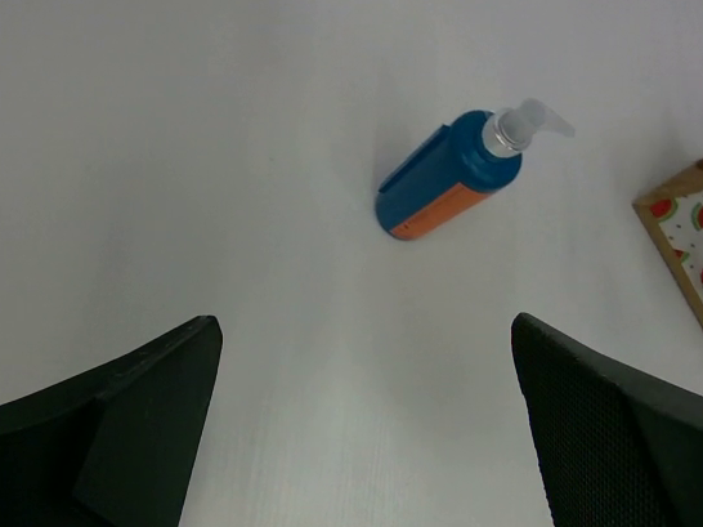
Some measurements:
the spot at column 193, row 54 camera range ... 41 cm
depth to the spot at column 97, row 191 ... 36 cm
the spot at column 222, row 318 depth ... 37 cm
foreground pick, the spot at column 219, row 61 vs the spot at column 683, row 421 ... the spot at column 683, row 421
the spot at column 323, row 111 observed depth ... 44 cm
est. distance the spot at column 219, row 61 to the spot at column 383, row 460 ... 35 cm
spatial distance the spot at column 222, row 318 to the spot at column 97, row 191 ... 13 cm
